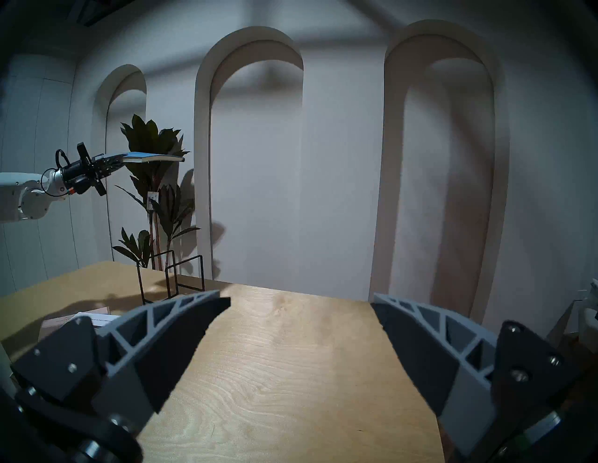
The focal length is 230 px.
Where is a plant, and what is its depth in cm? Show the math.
Pixel: (138, 251)
Endpoints: (122, 237), (151, 251)
Apparent size = sqrt((151 - 122)^2 + (251 - 237)^2) = 32 px
True size: about 22.7 cm
Depth = focal length * true size / apparent size = 230 * 22.7 / 32 = 163.2 cm
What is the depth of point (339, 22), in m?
1.220
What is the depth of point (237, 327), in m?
0.524
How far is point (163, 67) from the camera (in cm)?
153.7
